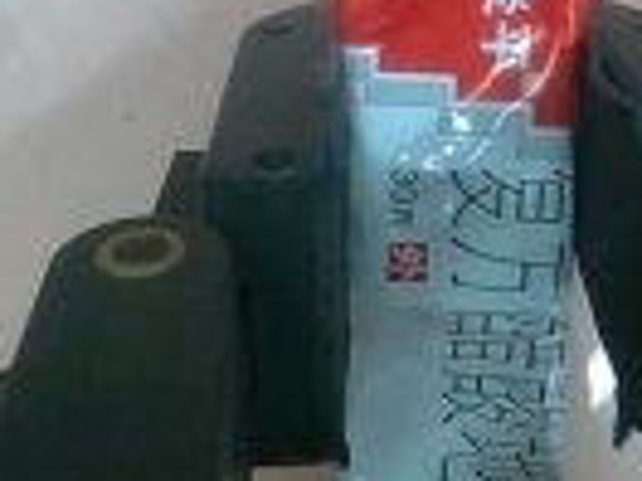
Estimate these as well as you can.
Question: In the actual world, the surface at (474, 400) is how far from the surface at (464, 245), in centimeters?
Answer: 1.5

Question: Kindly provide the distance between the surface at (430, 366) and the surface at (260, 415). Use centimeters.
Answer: 1.9

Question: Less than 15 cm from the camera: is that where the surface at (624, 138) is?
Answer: yes

